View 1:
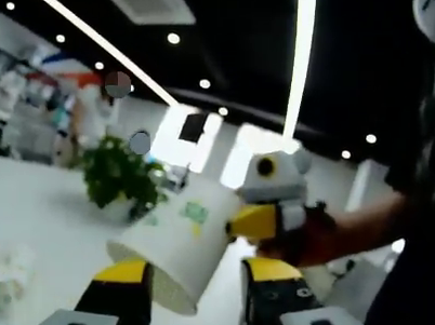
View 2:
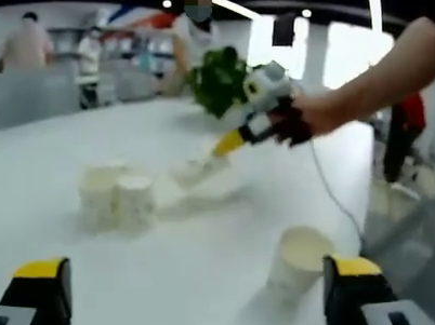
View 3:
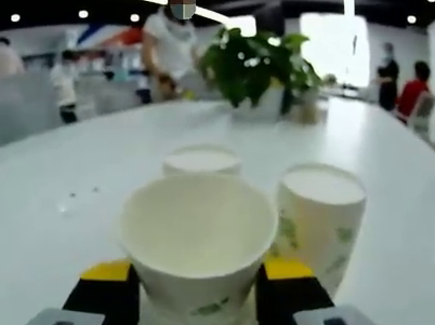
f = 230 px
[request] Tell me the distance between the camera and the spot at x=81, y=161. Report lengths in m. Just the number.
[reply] 0.39
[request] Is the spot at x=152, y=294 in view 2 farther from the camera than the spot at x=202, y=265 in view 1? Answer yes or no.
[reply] yes
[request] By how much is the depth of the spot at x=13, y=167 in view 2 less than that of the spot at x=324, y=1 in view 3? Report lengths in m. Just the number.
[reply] 3.11
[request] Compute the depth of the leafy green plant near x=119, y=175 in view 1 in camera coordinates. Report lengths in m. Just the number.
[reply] 0.70
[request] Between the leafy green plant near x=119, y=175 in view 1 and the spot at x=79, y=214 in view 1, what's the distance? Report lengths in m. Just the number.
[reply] 0.22
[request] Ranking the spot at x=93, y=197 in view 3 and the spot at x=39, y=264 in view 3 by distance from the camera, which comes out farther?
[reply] spot at x=93, y=197 in view 3
